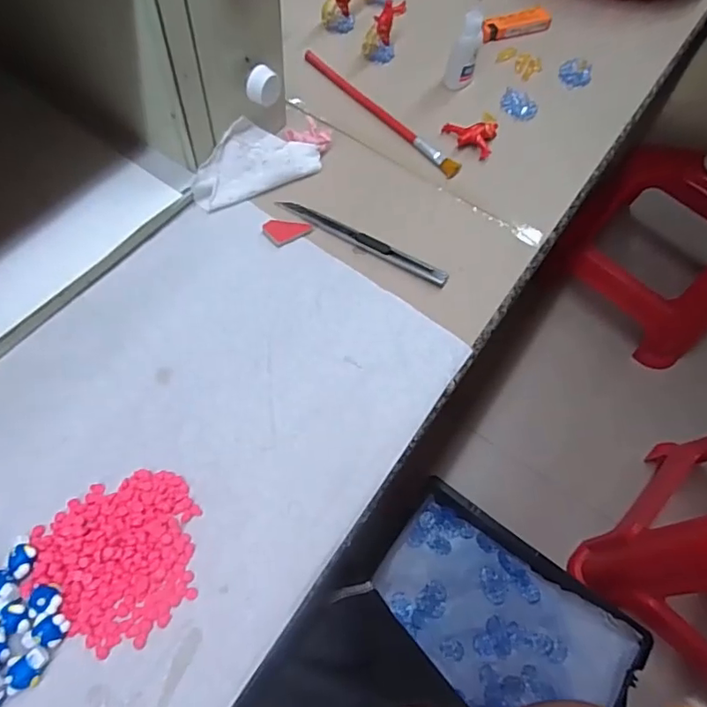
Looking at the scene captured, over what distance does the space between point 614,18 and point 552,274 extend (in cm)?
59.4

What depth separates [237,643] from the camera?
0.924ft

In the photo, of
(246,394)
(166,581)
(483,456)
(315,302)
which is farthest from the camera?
(483,456)

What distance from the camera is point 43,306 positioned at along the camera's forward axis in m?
0.354

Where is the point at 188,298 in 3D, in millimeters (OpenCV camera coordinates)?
(-117, -39, 378)

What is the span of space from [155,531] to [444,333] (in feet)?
0.745

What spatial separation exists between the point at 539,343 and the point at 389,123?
828 mm

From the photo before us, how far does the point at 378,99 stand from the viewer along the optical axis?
497 mm

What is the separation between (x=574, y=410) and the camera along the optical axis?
1.151 metres

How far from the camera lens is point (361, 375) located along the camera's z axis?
0.362 metres

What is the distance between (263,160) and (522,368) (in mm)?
866

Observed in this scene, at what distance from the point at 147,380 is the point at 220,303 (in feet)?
0.239

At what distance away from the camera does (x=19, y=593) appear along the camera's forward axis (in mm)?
280

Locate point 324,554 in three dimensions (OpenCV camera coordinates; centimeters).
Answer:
(-1.7, 11.7, 30.6)

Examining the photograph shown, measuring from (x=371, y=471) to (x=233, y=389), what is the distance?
0.105 m

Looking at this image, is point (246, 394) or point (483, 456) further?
point (483, 456)

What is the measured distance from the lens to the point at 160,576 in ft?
0.959

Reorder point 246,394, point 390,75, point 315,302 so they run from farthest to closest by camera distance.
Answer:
point 390,75 → point 315,302 → point 246,394

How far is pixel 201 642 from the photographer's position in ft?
0.920

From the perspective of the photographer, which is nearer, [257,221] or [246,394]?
[246,394]

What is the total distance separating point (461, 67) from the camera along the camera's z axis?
1.626ft

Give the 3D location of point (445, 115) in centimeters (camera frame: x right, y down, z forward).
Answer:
(8.4, -21.6, 48.9)

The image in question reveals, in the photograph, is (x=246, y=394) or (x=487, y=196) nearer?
(x=246, y=394)
